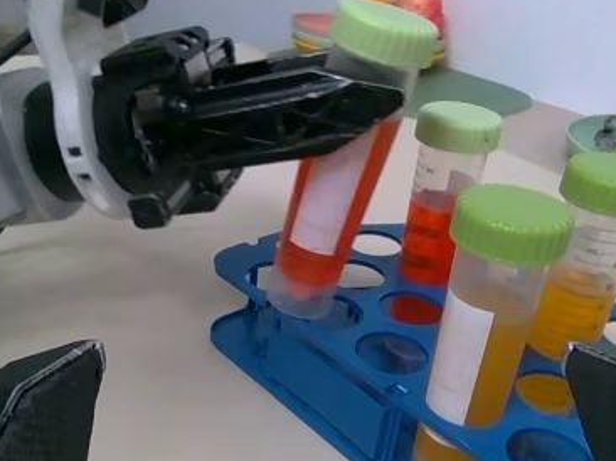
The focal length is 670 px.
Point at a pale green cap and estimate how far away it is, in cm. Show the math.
Position in the image: (377, 32)
Endpoints: (334, 17), (433, 50)
Size in the image = sqrt((433 - 334)**2 + (50 - 17)**2) = 104 px
True size ~ 3.4 cm
Distance from the camera = focal length * true size / size in the image = 670 * 3.4 / 104 = 21.9 cm
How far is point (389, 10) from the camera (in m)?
0.223
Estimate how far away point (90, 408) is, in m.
0.093
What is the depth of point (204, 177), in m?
0.259
